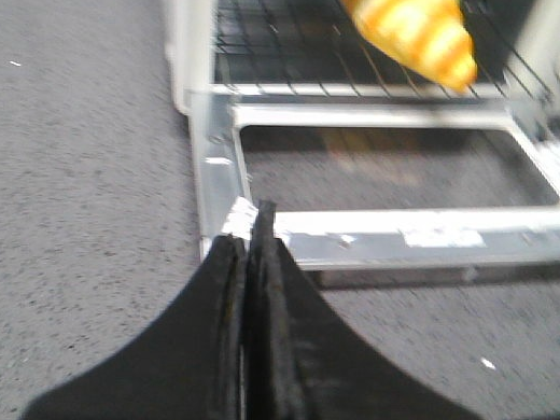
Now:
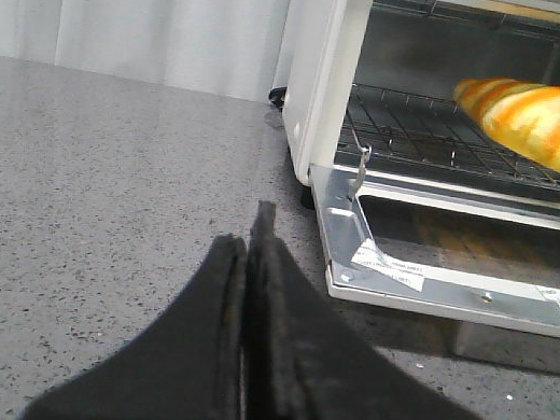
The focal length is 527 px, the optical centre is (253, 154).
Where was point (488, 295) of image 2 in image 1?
[345, 239]
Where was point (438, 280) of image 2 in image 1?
[303, 233]
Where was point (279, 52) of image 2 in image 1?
out of view
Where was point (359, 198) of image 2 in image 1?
[238, 132]
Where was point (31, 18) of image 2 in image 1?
out of view
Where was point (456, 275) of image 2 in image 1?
[320, 218]
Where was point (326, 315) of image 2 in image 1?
on the gripper
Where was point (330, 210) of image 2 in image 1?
[206, 160]
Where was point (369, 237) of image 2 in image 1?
[242, 193]
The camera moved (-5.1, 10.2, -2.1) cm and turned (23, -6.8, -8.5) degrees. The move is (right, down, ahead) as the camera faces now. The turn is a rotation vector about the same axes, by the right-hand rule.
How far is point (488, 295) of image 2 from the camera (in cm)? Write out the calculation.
In image 1: (345, 239)
Lens distortion: small
Corrected for the turn = (345, 239) rotated by (-23, 6.8, 8.5) degrees = (400, 514)
Disparity in y = 514 - 295 = 219 px
Pixels from centre = 514 - 154 = 360 px
Depth = (focal length * move down - pixels from centre * move ahead) / disparity = (527 * 10.2 - 360 * (-2.1)) / 219 = (5375.4 - (-756)) / 219 = 6131.4 / 219 = 28.0 cm
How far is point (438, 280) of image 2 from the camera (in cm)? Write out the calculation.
In image 1: (303, 233)
Lens distortion: small
Corrected for the turn = (303, 233) rotated by (-23, 6.8, 8.5) degrees = (349, 494)
Disparity in y = 494 - 280 = 214 px
Pixels from centre = 494 - 154 = 340 px
Depth = (focal length * move down - pixels from centre * move ahead) / disparity = (527 * 10.2 - 340 * (-2.1)) / 214 = (5375.4 - (-714)) / 214 = 6089.4 / 214 = 28.5 cm
